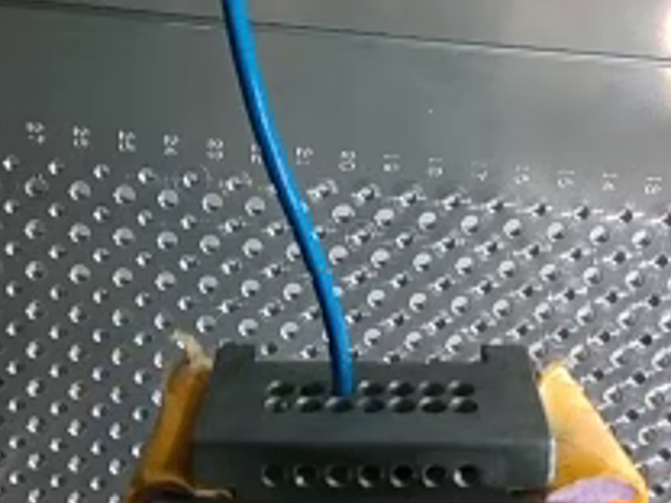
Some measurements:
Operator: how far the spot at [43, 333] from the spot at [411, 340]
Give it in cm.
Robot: 17.6
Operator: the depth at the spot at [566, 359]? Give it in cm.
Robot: 46.6
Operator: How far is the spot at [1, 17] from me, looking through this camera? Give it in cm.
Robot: 42.4
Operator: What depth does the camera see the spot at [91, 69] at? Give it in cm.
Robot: 43.0
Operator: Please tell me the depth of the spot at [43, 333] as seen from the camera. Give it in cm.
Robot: 46.6
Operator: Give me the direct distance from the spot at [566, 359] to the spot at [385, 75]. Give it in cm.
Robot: 16.2
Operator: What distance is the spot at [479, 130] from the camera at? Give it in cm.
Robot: 43.5
